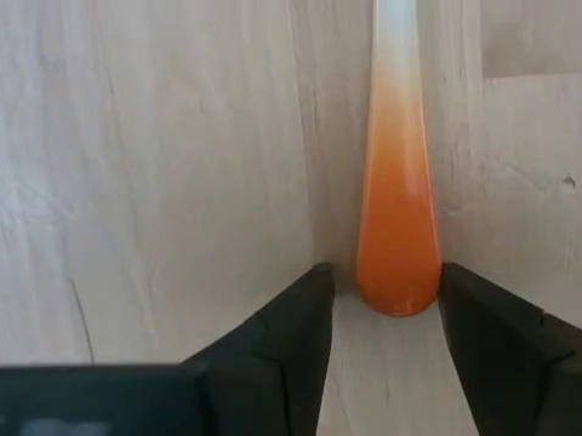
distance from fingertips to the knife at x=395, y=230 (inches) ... 0.7
